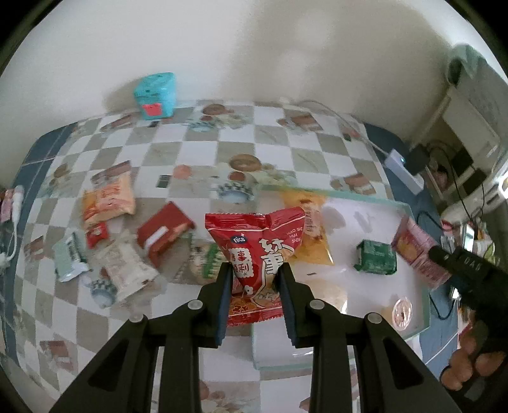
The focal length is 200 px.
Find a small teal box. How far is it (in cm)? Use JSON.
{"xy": [156, 91], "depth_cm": 28.4}
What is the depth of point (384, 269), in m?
0.229
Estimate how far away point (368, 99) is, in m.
0.383
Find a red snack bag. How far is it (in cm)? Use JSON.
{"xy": [97, 233], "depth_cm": 21.7}
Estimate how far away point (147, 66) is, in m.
0.292
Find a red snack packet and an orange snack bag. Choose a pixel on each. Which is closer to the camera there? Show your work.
Red snack packet: pixel (256, 243), depth ~ 11.8 cm
Orange snack bag: pixel (314, 248), depth ~ 22.0 cm
Compare the depths: 11.8 < 22.0
Closer to the camera: red snack packet
